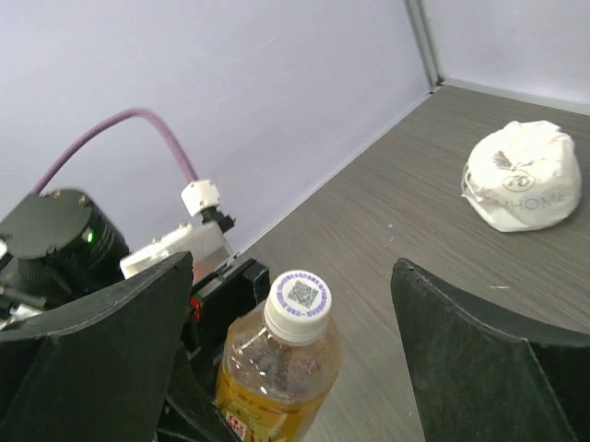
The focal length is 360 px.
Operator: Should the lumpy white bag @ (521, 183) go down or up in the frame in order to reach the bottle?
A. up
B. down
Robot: B
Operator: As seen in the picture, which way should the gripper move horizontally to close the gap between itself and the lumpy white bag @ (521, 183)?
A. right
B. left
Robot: A
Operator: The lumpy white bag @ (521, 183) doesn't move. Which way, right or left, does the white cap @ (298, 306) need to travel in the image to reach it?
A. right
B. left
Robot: A
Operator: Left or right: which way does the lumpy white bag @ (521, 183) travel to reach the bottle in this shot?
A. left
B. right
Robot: A
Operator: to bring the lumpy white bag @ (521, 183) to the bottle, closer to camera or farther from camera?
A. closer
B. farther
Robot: A
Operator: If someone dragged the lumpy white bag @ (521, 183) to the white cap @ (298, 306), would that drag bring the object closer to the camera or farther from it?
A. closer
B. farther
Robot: A
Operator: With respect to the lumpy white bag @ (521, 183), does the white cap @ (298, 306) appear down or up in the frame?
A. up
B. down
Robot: B
